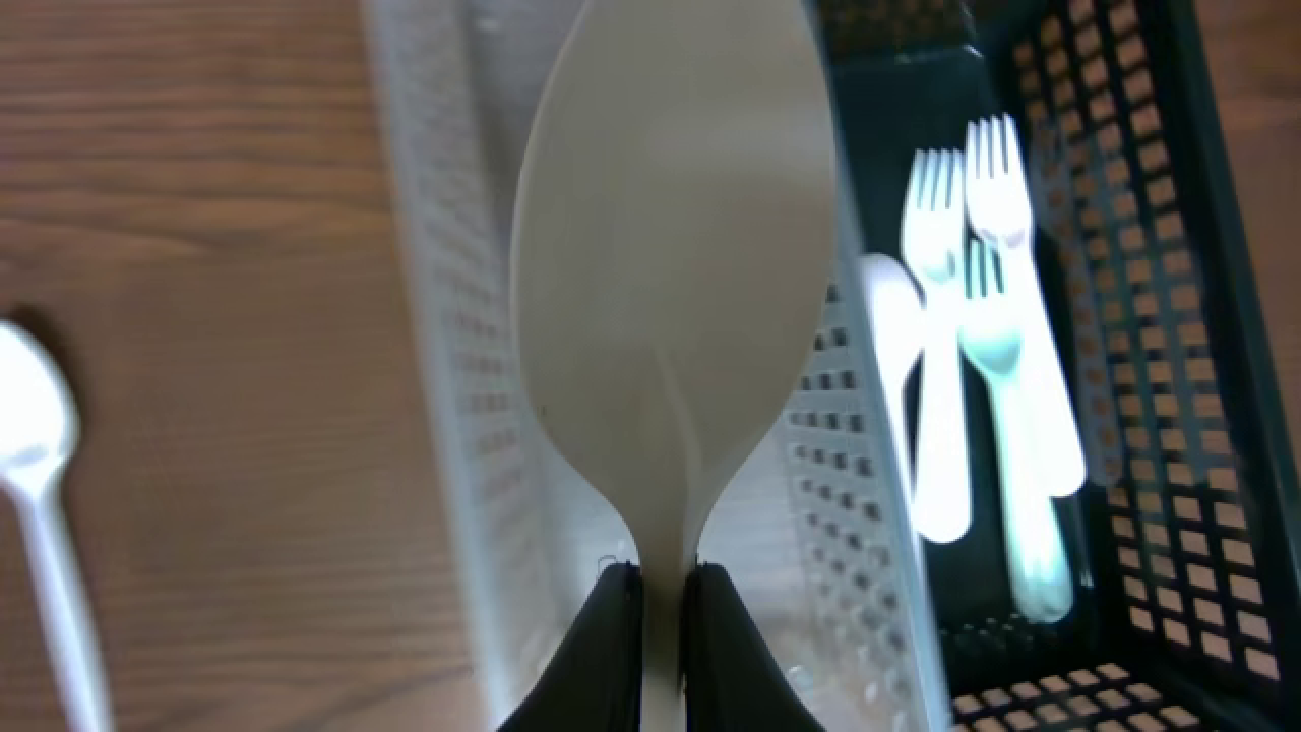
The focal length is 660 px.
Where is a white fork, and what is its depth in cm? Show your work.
Location: (1001, 214)
Endpoints: (981, 120), (1059, 494)
Apparent size = √((1059 - 981)² + (494 - 120)²) = 382 px
Actual size ≈ 16.0 cm
Depth = focal length × actual size / apparent size = 660 × 16.0 / 382 = 27.6 cm
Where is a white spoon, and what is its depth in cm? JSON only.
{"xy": [37, 413], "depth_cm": 25.4}
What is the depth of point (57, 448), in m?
0.256
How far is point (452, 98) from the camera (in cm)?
25.2
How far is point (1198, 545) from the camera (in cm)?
22.5
